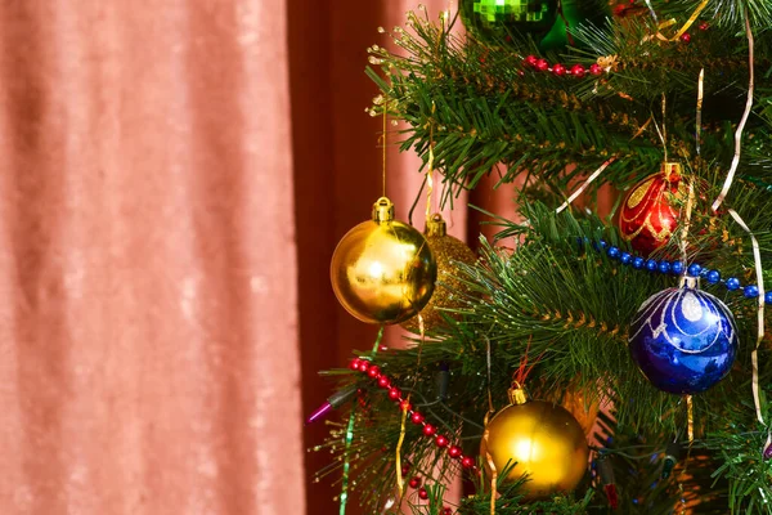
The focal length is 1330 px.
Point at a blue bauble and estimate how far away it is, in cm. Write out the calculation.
Pixel: (683, 340)
Endpoints: (634, 317), (732, 362)
Apparent span = sqrt((732 - 634)^2 + (362 - 317)^2) = 108 px
Physical span ≈ 5.7 cm
Distance from the camera = focal length * physical span / apparent span = 1330 * 5.7 / 108 = 70.2 cm
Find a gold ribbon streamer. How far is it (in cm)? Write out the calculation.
Pixel: (759, 312)
Endpoints: (736, 211), (762, 422)
Apparent span = sqrt((762 - 736)^2 + (422 - 211)^2) = 213 px
Physical span ≈ 11.2 cm
Distance from the camera = focal length * physical span / apparent span = 1330 * 11.2 / 213 = 69.9 cm
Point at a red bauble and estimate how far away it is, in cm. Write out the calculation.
Pixel: (652, 209)
Endpoints: (633, 247), (676, 162)
Apparent span = sqrt((676 - 633)^2 + (247 - 162)^2) = 95 px
Physical span ≈ 5.7 cm
Distance from the camera = focal length * physical span / apparent span = 1330 * 5.7 / 95 = 79.8 cm
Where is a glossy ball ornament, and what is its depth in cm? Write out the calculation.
Pixel: (382, 269)
Endpoints: (382, 197), (384, 322)
Apparent span = sqrt((384 - 382)^2 + (322 - 197)^2) = 125 px
Physical span ≈ 8.2 cm
Distance from the camera = focal length * physical span / apparent span = 1330 * 8.2 / 125 = 87.2 cm
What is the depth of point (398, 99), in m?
0.865
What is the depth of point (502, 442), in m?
0.809
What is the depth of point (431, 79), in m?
0.857
